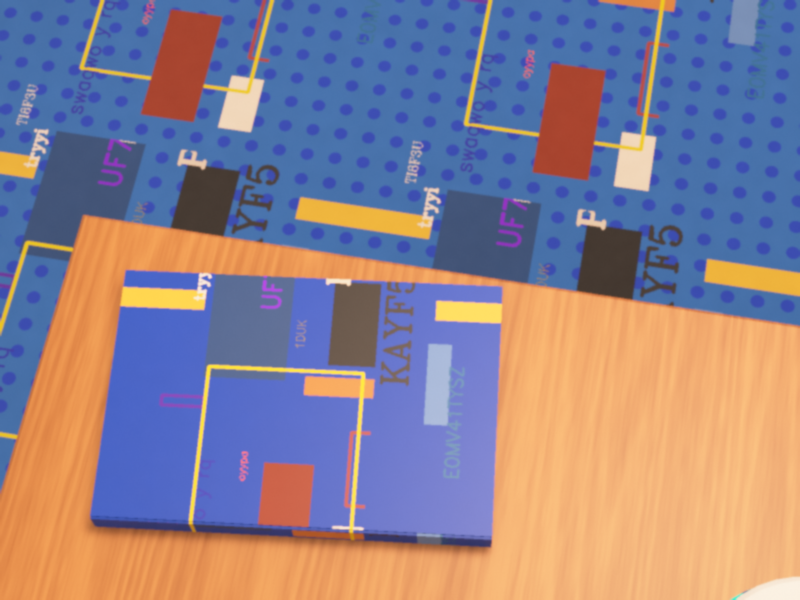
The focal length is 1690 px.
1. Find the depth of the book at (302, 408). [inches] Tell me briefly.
28.9 inches.
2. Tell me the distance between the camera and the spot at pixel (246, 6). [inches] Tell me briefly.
Estimated at 63.7 inches.
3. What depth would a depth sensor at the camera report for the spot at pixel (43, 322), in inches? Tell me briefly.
Close to 58.5 inches.
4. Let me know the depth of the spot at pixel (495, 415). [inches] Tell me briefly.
28.7 inches from the camera.
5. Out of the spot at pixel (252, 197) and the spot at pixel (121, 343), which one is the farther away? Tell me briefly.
The spot at pixel (252, 197) is the farther one.
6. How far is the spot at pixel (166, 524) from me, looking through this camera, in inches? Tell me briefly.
Around 28.3 inches.
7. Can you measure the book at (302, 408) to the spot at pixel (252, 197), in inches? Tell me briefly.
My estimate is 32.1 inches.
